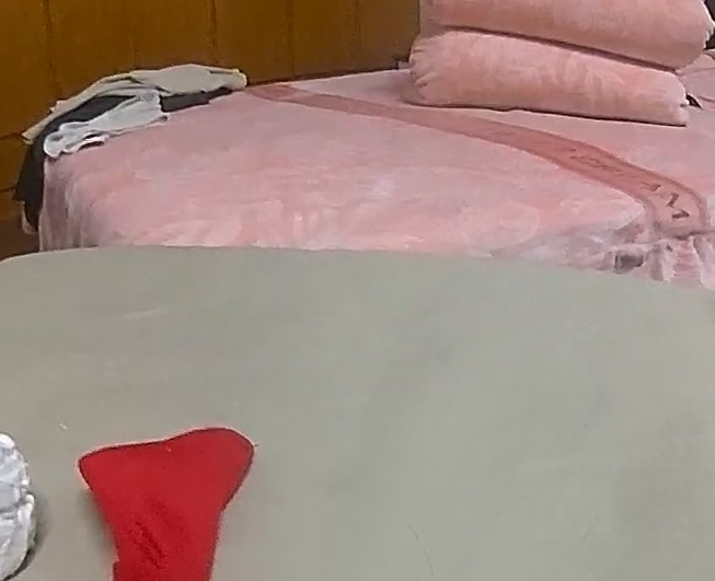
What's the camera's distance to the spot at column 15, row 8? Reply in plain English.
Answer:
The distance between the lens and the spot at column 15, row 8 is 258.9 cm.
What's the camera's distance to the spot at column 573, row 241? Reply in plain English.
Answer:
The distance between the lens and the spot at column 573, row 241 is 76.5 cm.
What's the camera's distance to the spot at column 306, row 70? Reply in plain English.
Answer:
The distance between the lens and the spot at column 306, row 70 is 342.9 cm.
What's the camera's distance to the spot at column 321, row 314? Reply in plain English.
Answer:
The distance between the lens and the spot at column 321, row 314 is 38.5 cm.
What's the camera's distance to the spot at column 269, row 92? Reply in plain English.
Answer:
The distance between the lens and the spot at column 269, row 92 is 189.2 cm.
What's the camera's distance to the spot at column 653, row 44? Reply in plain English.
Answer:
The distance between the lens and the spot at column 653, row 44 is 124.9 cm.
